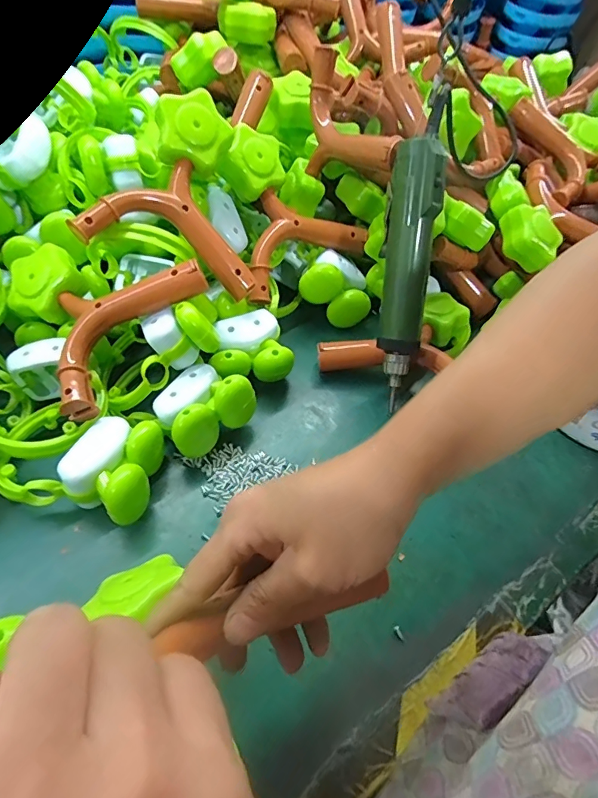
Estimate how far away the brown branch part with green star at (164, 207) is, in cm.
42.6
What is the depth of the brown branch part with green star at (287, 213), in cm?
49.4
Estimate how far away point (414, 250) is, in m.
0.421
